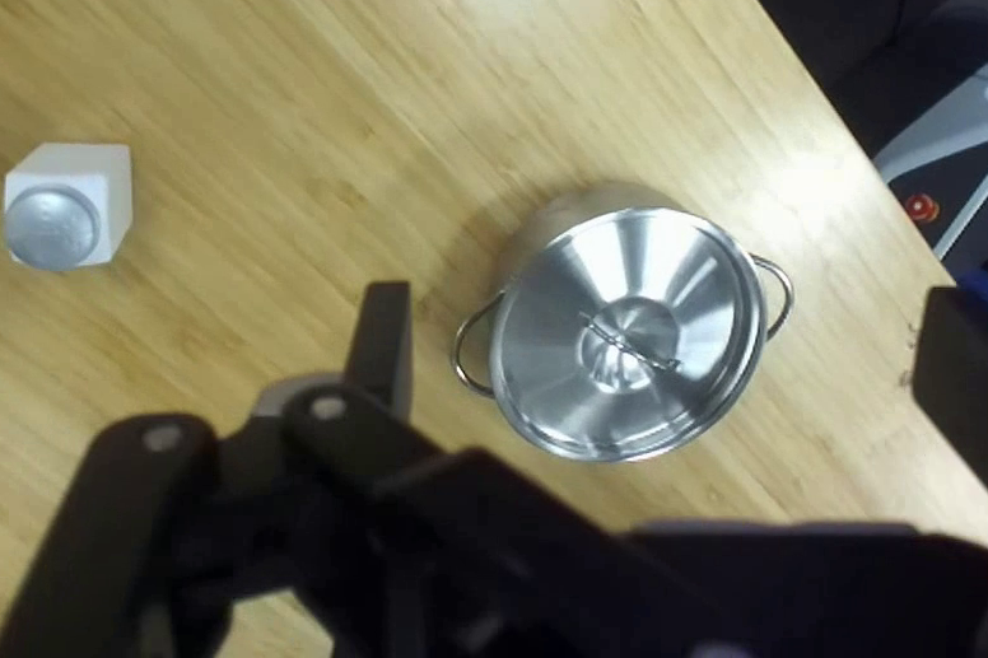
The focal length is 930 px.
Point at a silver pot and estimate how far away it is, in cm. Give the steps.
Pixel: (630, 322)
Edges: (544, 448), (688, 214)
Apparent size = √((688 − 544)² + (448 − 214)²) = 275 px
True size ≈ 11.8 cm
Distance from the camera = focal length × true size / apparent size = 930 × 11.8 / 275 = 39.9 cm
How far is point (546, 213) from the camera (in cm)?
42.0
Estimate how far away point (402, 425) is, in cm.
11.2
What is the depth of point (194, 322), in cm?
42.1
